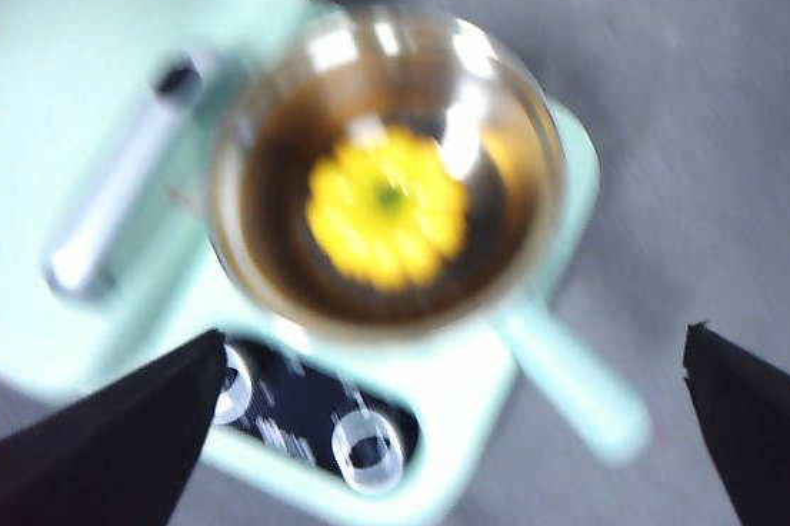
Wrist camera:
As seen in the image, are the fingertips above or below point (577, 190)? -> The fingertips appear below point (577, 190) in the image.
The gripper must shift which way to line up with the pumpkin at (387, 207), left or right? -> Left for the pumpkin at (387, 207).
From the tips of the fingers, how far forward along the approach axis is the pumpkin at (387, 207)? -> About 7.0 in along the axis.
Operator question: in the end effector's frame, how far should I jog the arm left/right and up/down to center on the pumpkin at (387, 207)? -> Move 1.3 in to the left and 1.7 in down.
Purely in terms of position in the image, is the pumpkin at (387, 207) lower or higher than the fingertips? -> The pumpkin at (387, 207) is higher in the image.
